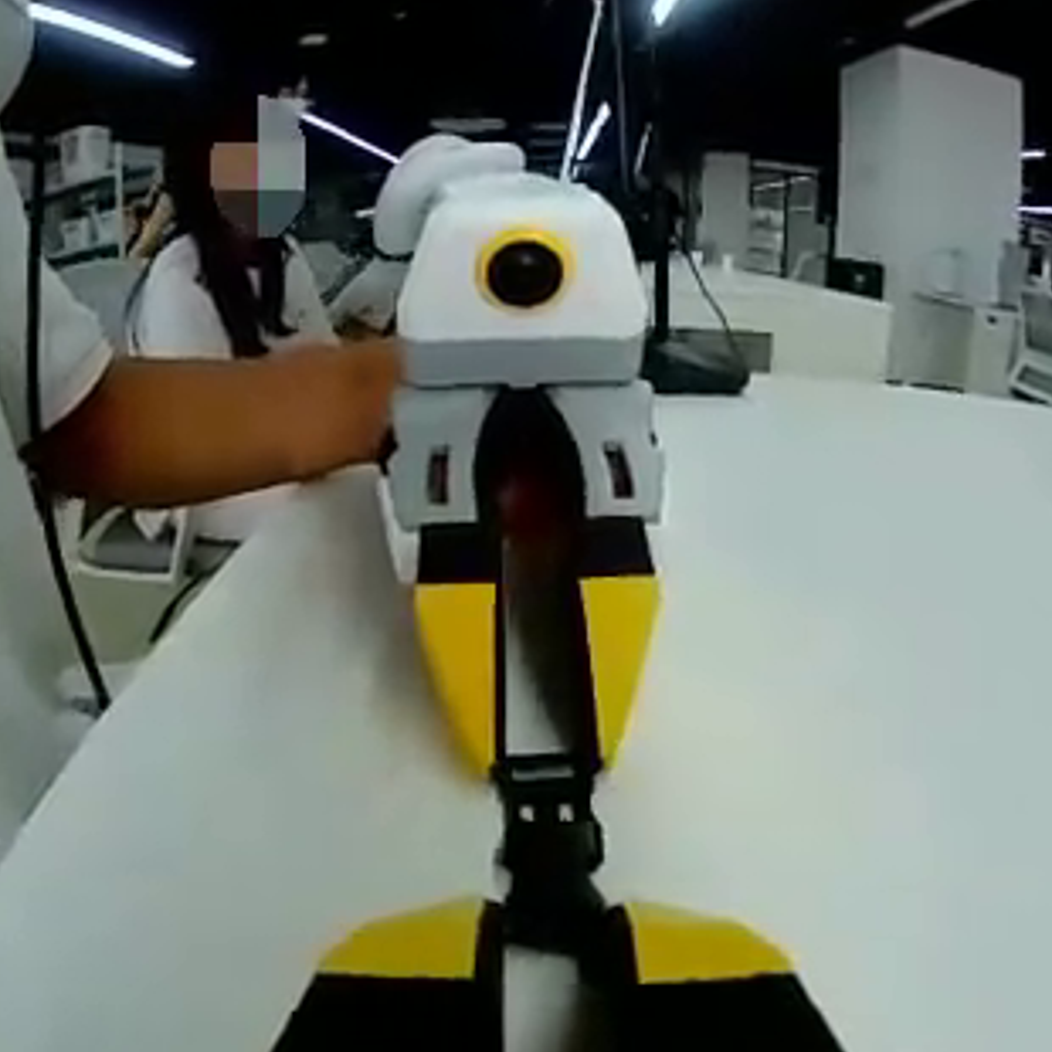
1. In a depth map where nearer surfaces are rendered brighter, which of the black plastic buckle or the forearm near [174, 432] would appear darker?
the forearm
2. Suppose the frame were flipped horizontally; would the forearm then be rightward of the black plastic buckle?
yes
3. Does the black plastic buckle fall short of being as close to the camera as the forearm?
no
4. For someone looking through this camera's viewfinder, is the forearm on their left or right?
left
